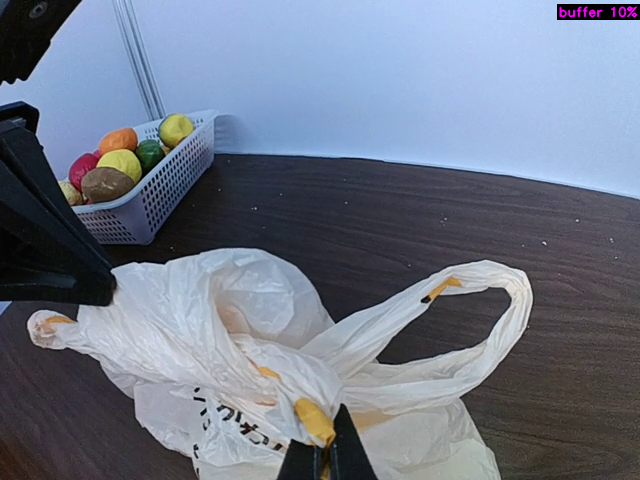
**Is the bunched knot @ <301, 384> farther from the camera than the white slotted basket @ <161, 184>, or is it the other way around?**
the white slotted basket

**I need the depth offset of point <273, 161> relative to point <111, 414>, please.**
about 14 in

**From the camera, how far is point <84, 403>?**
about 11 in

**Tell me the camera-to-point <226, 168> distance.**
about 25 in

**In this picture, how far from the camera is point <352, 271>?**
about 15 in

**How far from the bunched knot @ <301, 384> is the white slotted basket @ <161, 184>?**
about 19 in

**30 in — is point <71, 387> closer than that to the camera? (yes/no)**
yes

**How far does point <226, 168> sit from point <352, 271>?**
about 15 in

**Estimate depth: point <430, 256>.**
about 15 in

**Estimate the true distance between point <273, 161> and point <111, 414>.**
about 20 in

